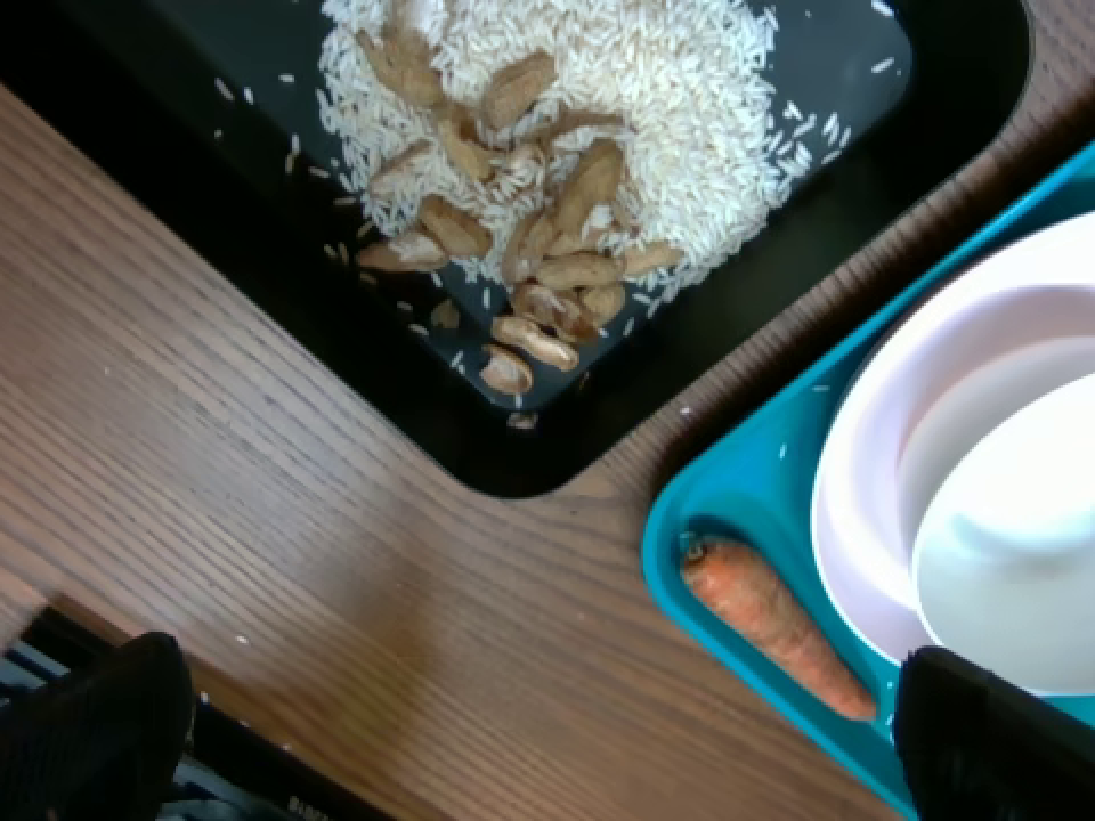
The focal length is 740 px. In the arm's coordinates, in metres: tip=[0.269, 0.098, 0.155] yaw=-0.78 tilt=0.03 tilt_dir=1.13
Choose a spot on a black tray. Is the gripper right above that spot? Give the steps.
Black tray: pixel (226, 208)
Where the gripper would land: (548, 319)
Gap right in the picture: about -0.093 m
Gap up in the picture: about 0.034 m
Picture right, in the arm's axes = (cos(yaw), sin(yaw)) = (cos(-0.78), sin(-0.78)) = (0.711, -0.703)
Picture up, in the arm's axes = (-sin(yaw), cos(yaw)) = (0.703, 0.711)
Move = gap right * picture right + gap up * picture up = -0.093 * (0.711, -0.703) + 0.034 * (0.703, 0.711) = (-0.042, 0.090) m
Goal = tip + move = (0.269, 0.098) + (-0.042, 0.090) = (0.227, 0.188) m
Distance to move = sqrt((-0.042)^2 + 0.090^2) = 0.099 m
Lined up (within 0.02 m)? 0.099 >= 0.02, so no
